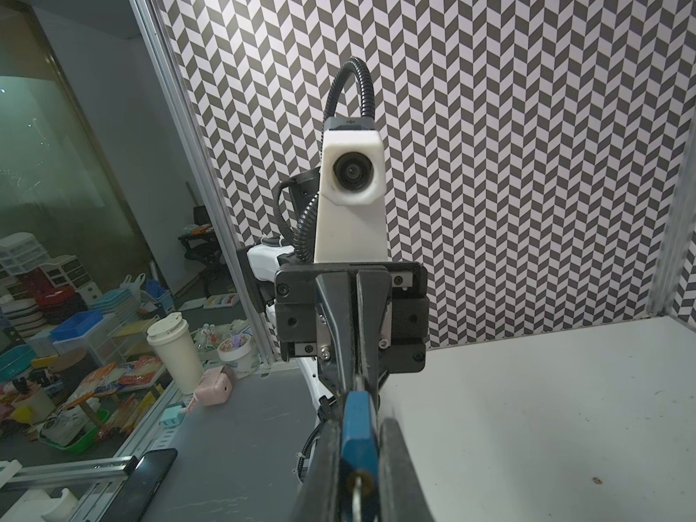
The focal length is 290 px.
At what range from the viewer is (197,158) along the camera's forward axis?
0.62 metres

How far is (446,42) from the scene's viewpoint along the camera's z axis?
559 millimetres

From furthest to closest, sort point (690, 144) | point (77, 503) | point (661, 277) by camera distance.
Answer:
point (661, 277)
point (690, 144)
point (77, 503)

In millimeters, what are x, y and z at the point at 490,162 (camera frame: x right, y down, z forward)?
(309, -197, 628)

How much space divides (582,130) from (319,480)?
786 mm

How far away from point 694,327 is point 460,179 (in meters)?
0.62

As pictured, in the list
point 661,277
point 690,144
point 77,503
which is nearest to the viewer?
point 77,503

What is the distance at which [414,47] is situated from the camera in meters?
0.56

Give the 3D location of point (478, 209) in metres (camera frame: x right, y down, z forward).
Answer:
(0.300, -0.110, 0.664)

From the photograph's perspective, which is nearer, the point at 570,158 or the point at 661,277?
the point at 570,158

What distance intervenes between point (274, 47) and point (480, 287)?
670mm

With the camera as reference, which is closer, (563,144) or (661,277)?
(563,144)

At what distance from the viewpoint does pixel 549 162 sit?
0.62 metres

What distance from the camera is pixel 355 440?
7.6 cm

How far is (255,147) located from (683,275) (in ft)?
3.31

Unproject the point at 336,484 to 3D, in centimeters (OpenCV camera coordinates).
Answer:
(-0.3, 4.7, 6.3)

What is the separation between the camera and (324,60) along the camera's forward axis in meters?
0.58

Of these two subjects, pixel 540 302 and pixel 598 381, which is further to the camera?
pixel 540 302

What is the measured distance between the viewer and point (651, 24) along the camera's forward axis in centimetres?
53.6

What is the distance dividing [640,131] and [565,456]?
62.3 centimetres

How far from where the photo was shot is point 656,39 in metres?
0.54

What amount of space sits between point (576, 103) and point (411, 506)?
770mm

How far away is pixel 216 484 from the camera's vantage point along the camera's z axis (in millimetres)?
512
